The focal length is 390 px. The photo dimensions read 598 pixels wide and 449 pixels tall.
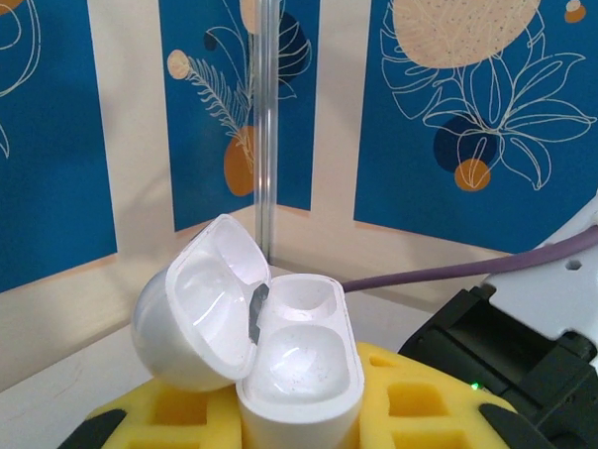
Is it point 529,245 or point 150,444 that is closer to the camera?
point 150,444

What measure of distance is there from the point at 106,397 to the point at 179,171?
1.318ft

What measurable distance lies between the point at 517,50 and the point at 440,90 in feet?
0.436

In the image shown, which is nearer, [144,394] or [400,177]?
[144,394]

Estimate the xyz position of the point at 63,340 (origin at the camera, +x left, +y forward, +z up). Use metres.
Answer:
(0.369, 0.605, -0.182)

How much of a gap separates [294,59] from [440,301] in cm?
60.3

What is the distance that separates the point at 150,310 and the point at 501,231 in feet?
2.505

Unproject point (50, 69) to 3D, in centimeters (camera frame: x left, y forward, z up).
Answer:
(33.4, 51.5, 20.8)

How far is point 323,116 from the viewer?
84.6 cm

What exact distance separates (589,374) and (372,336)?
21.21 inches

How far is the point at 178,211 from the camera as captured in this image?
757 mm

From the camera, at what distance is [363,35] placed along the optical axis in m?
0.758

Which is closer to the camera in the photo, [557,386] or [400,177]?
[557,386]

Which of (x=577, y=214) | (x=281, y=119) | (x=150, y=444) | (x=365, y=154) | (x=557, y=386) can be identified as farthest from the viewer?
(x=281, y=119)

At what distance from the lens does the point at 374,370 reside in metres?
0.073

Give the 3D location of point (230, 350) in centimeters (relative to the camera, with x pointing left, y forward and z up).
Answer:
(1.1, 6.0, -2.0)

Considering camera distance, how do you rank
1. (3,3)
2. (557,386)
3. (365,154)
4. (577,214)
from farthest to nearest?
(365,154) > (3,3) > (577,214) > (557,386)

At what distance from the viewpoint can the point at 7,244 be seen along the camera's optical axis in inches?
20.17

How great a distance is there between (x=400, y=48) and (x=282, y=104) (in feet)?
0.942

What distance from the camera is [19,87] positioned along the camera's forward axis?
0.488m

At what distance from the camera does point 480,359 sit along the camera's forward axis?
170 mm

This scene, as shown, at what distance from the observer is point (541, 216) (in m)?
0.672

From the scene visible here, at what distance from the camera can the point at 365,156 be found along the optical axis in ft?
2.681
